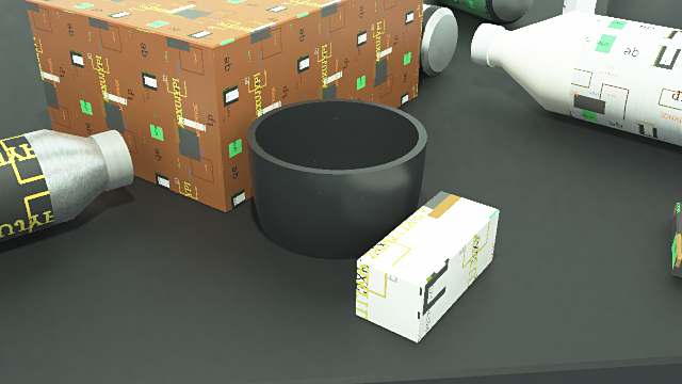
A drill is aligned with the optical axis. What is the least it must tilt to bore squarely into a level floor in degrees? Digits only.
61

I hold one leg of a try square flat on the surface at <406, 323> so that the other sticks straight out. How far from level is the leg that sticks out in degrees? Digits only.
0

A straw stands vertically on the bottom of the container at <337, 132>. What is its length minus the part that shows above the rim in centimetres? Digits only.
4.5

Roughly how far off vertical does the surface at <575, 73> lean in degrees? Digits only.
10

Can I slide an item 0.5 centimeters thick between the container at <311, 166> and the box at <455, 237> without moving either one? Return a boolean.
true

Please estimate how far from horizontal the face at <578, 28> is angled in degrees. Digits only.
30

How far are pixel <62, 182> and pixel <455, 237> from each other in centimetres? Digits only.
18.7

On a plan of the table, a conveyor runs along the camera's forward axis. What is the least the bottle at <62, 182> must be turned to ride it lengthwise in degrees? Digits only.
52

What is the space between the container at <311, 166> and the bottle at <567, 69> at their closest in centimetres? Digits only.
13.9

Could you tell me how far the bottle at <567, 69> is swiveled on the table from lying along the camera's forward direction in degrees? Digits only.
52

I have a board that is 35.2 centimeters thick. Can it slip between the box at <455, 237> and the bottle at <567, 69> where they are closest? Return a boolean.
false

